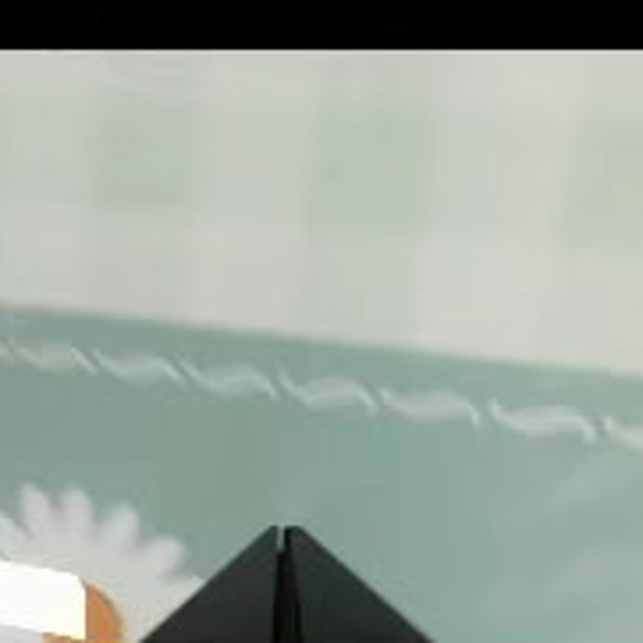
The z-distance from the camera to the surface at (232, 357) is 11.6 inches.
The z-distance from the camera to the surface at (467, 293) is 10.7 inches.
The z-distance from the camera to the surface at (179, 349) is 11.8 inches.
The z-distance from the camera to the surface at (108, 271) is 11.8 inches.
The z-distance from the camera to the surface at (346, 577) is 6.2 inches.
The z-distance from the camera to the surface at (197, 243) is 11.4 inches.
